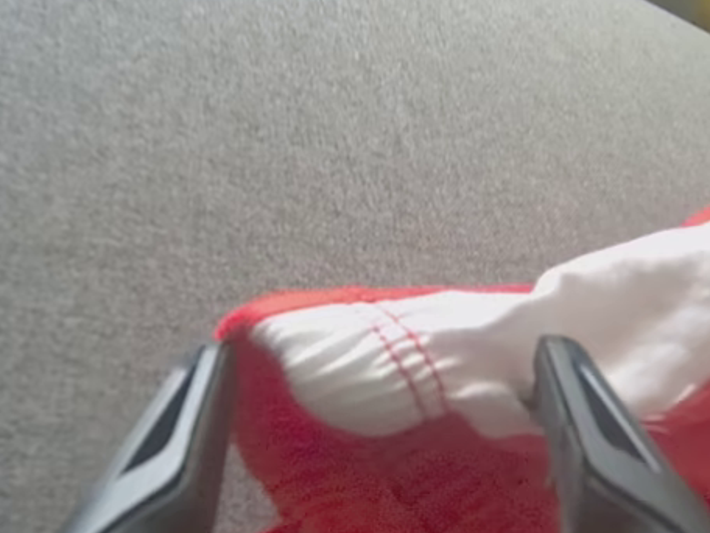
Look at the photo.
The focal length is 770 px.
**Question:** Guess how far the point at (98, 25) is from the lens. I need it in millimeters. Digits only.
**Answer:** 160

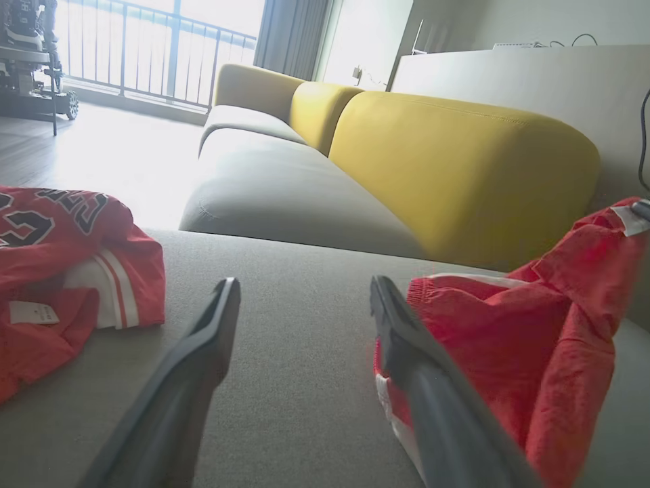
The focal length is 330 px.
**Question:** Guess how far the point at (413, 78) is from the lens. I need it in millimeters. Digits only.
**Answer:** 1590

